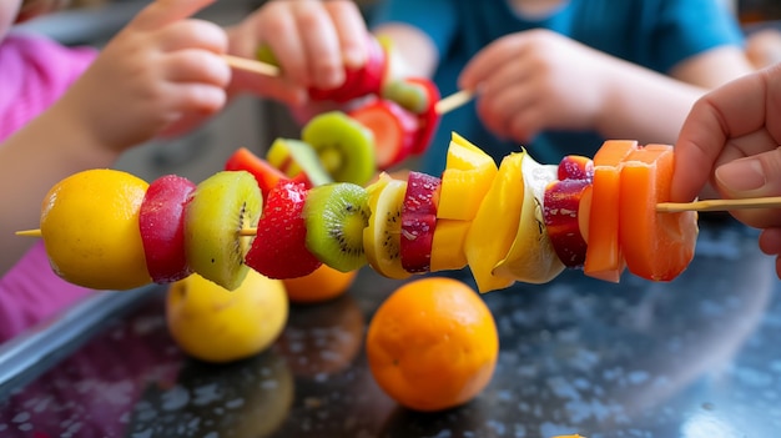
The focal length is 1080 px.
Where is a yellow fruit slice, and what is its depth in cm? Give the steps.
Pixel: (495, 225)
Opposite edges: (479, 291), (514, 152)
Apparent span = sqrt((514 - 479)^2 + (291 - 152)^2) = 143 px
Physical span ≈ 5.4 cm
Distance from the camera = focal length * physical span / apparent span = 1080 * 5.4 / 143 = 40.8 cm
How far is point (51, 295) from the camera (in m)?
0.676
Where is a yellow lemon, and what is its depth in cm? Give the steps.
Pixel: (226, 316)
Opposite edges: (167, 321), (287, 312)
Apparent span = sqrt((287 - 167)^2 + (321 - 312)^2) = 120 px
Physical span ≈ 6.0 cm
Distance from the camera = focal length * physical span / apparent span = 1080 * 6.0 / 120 = 54.0 cm
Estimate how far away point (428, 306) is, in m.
0.491
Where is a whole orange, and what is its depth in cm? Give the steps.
Pixel: (433, 345)
Opposite edges: (399, 403), (465, 285)
Apparent span = sqrt((465 - 399)^2 + (403 - 285)^2) = 135 px
Physical span ≈ 6.1 cm
Distance from the camera = focal length * physical span / apparent span = 1080 * 6.1 / 135 = 48.8 cm
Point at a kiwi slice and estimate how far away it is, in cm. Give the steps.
Pixel: (222, 226)
Opposite edges: (212, 281), (231, 171)
Apparent span = sqrt((231 - 212)^2 + (281 - 171)^2) = 112 px
Physical span ≈ 4.4 cm
Distance from the camera = focal length * physical span / apparent span = 1080 * 4.4 / 112 = 42.4 cm
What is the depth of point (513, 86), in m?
0.692
